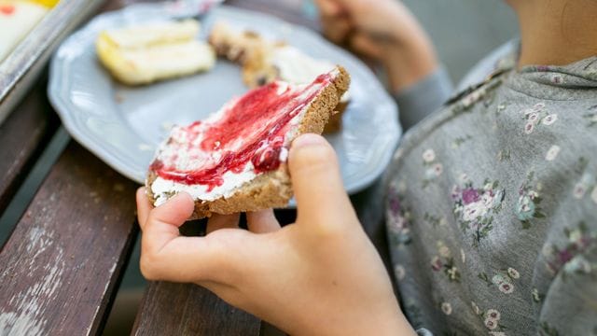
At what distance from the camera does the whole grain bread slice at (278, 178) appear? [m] 0.366 meters
